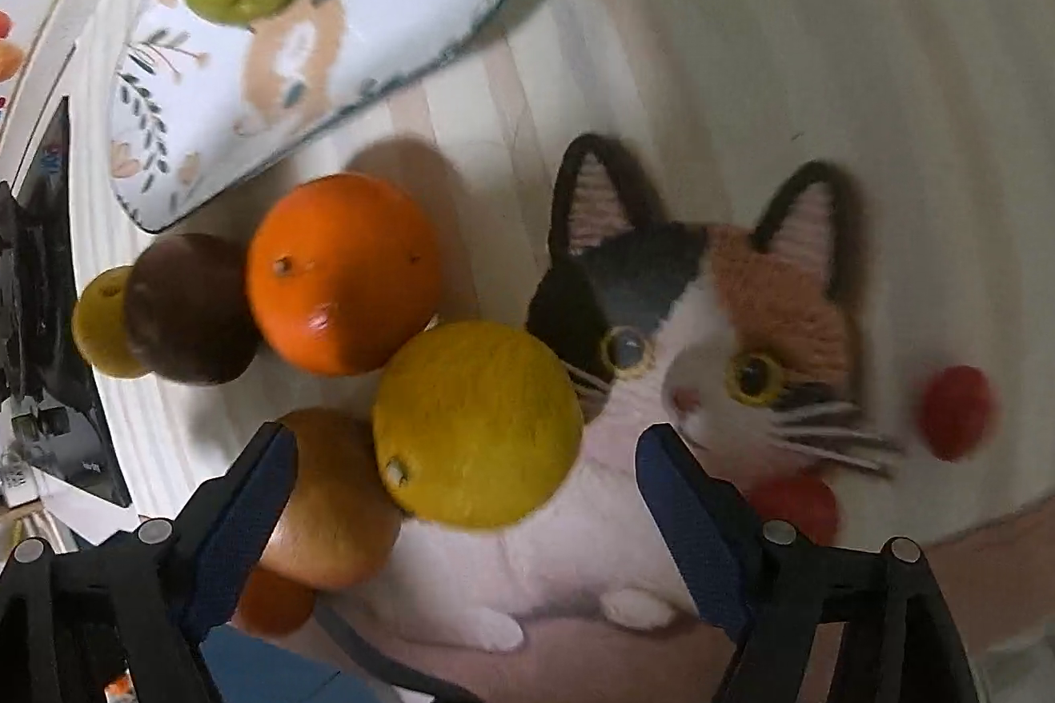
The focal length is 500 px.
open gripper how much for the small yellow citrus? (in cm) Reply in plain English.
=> The small yellow citrus is roughly 5.3 centimetres across.
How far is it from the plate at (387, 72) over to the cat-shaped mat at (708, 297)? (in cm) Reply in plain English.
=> Straight-line distance, the plate to the cat-shaped mat: 11.6 centimetres.
